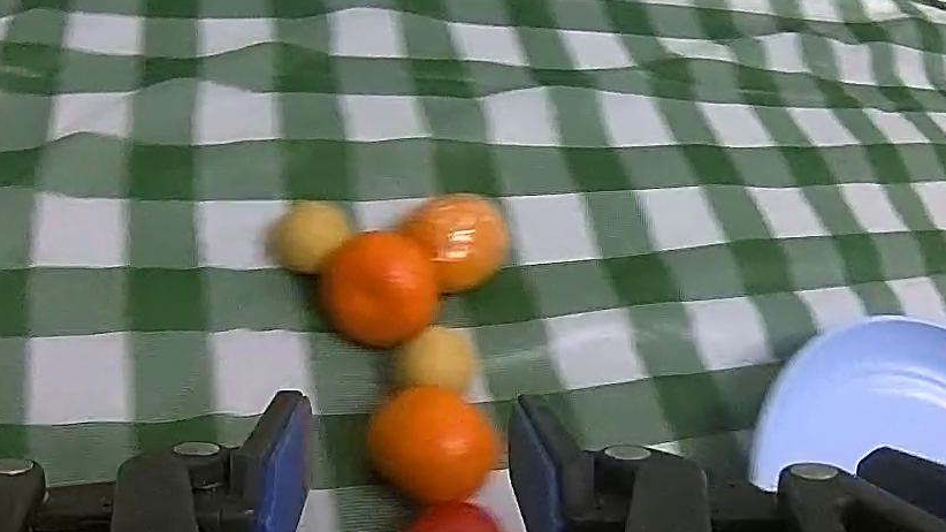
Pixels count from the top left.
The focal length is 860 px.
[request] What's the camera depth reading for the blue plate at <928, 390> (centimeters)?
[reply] 31.2
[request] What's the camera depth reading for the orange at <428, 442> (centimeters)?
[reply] 23.9
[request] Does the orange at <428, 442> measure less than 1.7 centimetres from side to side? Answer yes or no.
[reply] No
